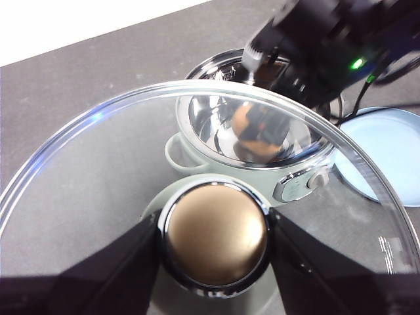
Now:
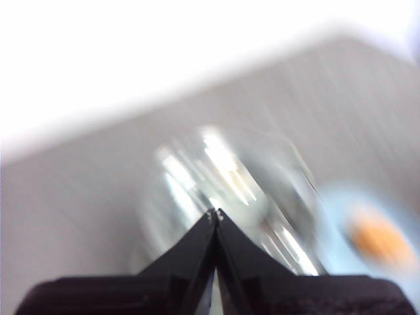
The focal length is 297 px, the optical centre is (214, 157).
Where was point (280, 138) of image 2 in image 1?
hidden
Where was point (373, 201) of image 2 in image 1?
[406, 125]
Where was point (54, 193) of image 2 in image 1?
[95, 97]
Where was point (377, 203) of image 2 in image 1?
[410, 127]
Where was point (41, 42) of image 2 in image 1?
out of view
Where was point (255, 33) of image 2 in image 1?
out of view
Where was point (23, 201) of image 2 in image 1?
[67, 102]
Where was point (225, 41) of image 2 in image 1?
out of view
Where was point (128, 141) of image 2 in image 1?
[163, 54]
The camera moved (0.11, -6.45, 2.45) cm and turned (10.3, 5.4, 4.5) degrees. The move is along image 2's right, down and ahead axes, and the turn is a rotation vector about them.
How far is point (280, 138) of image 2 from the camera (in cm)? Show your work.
Match in image 1: hidden, so can't triangulate
Depth by eye ≈ 69.4 cm
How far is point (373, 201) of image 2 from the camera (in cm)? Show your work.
Match in image 1: (406, 125)
Lens distortion: small
Without the rotation = (406, 125) rotated by (-10.3, -5.4, -4.5) degrees = (366, 166)
Shift in y = 166 - 201 = -35 px
Pixels from centre = 166 - 157 = 9 px
Depth = (focal length * move down - pixels from centre * move ahead) / shift = (297 * (-6.45) - 9 * 2.45) / (-35) = (-1915.65 - 22.05) / (-35) = -1937.7 / (-35) = 55.4 cm
